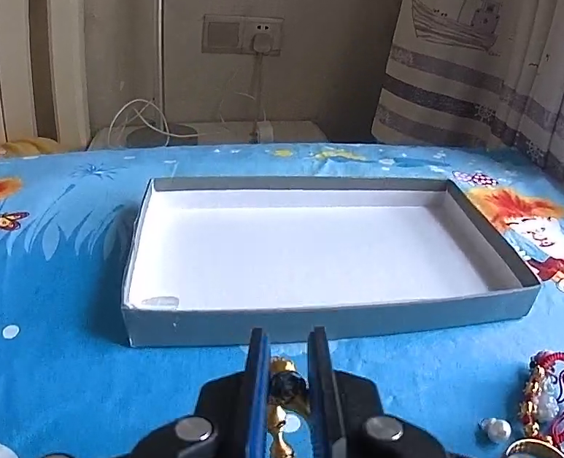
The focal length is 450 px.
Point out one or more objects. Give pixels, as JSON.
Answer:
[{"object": "empty grey box", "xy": [328, 319]}, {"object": "gold link bracelet", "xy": [288, 439]}]

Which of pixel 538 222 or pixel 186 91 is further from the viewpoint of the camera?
pixel 186 91

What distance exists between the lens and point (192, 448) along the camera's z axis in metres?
0.066

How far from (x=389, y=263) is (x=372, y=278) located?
2.6 cm

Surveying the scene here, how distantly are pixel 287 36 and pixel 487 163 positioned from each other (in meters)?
0.586

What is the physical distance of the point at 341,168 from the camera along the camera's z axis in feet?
1.649

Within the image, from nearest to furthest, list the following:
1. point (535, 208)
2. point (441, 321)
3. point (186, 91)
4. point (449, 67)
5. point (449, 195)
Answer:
1. point (441, 321)
2. point (449, 195)
3. point (535, 208)
4. point (449, 67)
5. point (186, 91)

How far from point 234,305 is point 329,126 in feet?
2.838

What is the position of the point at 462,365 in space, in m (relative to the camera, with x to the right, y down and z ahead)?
(0.120, 0.090, 0.273)

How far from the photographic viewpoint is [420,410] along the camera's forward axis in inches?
9.53

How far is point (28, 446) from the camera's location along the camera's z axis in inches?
7.72

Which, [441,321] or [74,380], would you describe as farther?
[441,321]

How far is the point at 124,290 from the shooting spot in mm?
259

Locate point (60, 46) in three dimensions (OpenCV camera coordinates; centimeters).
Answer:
(-45.8, -37.8, 79.7)

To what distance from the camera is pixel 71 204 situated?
394 mm

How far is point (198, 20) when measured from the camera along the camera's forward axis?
90.3 cm

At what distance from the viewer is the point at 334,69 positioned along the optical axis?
1.025 meters

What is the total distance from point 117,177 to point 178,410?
0.277 metres
